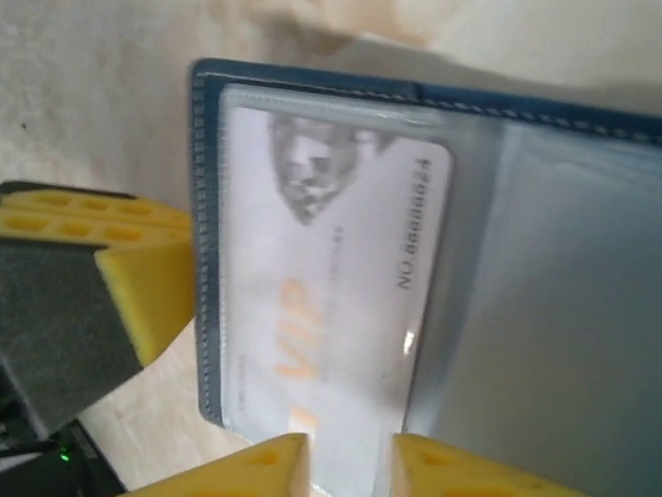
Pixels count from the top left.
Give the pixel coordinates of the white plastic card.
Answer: (329, 281)
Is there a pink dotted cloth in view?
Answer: nope
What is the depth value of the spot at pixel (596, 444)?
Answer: 77 millimetres
